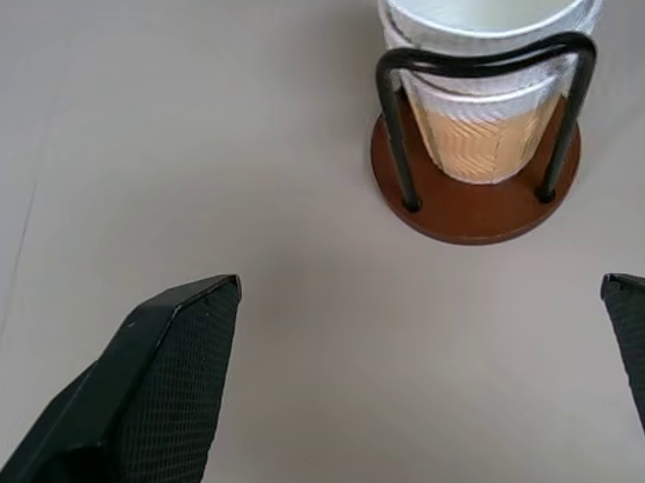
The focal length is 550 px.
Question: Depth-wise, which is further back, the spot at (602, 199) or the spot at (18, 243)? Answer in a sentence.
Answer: Of the spot at (602, 199) and the spot at (18, 243), the one sitting further away is the spot at (18, 243).

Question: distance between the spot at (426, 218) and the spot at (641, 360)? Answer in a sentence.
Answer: The vector from the spot at (426, 218) to the spot at (641, 360) has a length of 18.2 centimetres.

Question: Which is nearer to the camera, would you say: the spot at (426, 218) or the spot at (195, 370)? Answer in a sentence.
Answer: Comparing the spot at (426, 218) with the spot at (195, 370), the nearer to the camera is the spot at (195, 370).

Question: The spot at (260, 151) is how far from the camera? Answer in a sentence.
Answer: In camera coordinates, the spot at (260, 151) has a depth of 31.1 centimetres.

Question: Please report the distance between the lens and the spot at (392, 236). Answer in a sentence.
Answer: The scene depth at the spot at (392, 236) is 27.5 centimetres.

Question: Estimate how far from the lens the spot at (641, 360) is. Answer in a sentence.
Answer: The camera sees the spot at (641, 360) at a depth of 8.7 centimetres.

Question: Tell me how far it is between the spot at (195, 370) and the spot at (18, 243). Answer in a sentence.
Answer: A string stretched from the spot at (195, 370) to the spot at (18, 243) would measure 30.1 centimetres.

